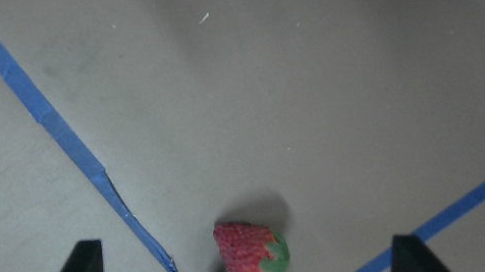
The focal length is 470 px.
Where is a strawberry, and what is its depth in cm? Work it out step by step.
Location: (255, 255)
Edges: (221, 254), (289, 259)
Span in pixels = sqrt((289 - 221)^2 + (259 - 254)^2) = 68 px
Physical span: about 3.3 cm
Distance from the camera = focal length * physical span / span in pixels = 470 * 3.3 / 68 = 22.8 cm
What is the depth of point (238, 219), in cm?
25.0
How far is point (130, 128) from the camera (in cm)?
23.4
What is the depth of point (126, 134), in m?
0.234
